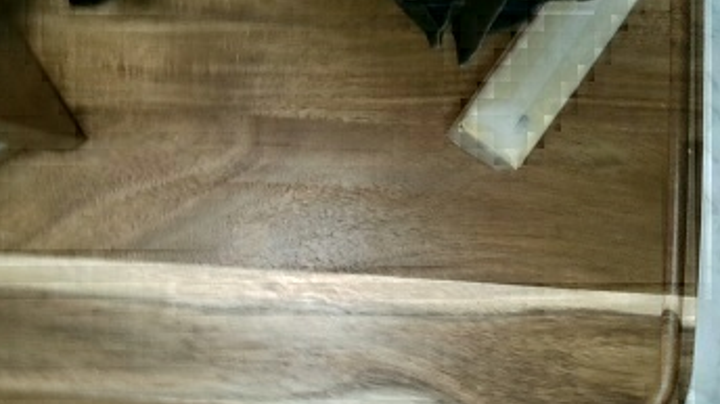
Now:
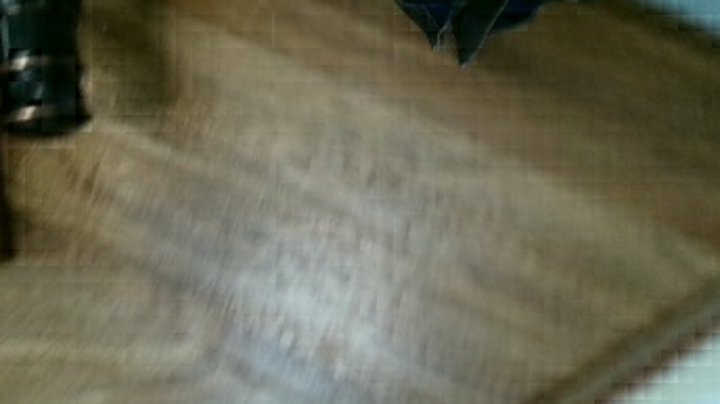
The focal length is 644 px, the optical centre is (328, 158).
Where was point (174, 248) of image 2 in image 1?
[198, 87]
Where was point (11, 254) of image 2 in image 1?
[84, 138]
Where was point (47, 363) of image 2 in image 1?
[140, 197]
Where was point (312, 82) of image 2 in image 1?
out of view
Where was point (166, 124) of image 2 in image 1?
[159, 7]
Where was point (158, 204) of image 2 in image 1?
[175, 62]
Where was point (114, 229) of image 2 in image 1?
[151, 91]
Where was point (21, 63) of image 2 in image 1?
out of view
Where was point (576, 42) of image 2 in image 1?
out of view
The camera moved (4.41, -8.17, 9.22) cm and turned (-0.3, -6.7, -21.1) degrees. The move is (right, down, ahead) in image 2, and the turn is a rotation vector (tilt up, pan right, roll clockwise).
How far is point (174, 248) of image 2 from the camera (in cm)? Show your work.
Match in image 1: (198, 87)
Lens distortion: small
With the camera's turn undone = (198, 87) rotated by (0.3, 6.7, 21.1) degrees = (307, 57)
Disparity in y = 57 - 248 = -191 px
Pixels from centre = 57 - 158 = -101 px
Depth = (focal length × move down - pixels from centre × move ahead) / disparity = (644 × (-8.17) - (-101) × 9.22) / (-191) = (-5261.48 - (-931.22)) / (-191) = -4330.26 / (-191) = 22.7 cm
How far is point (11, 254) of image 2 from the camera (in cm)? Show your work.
Match in image 1: (84, 138)
Lens distortion: small
With the camera's turn undone = (84, 138) rotated by (0.3, 6.7, 21.1) degrees = (188, 65)
Disparity in y = 65 - 254 = -189 px
Pixels from centre = 65 - 158 = -93 px
Depth = (focal length × move down - pixels from centre × move ahead) / disparity = (644 × (-8.17) - (-93) × 9.22) / (-189) = (-5261.48 - (-857.46)) / (-189) = -4404.02 / (-189) = 23.3 cm
